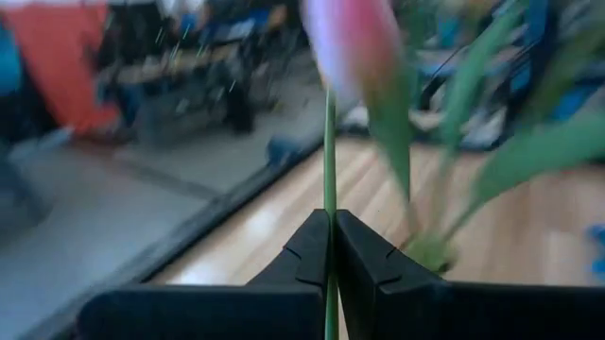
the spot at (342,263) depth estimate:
3.4in
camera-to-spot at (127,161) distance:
127.0in
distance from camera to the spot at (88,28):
128.7in
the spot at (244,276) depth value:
15.1in
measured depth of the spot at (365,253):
2.8in
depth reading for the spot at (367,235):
3.2in
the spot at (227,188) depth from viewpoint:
95.8in
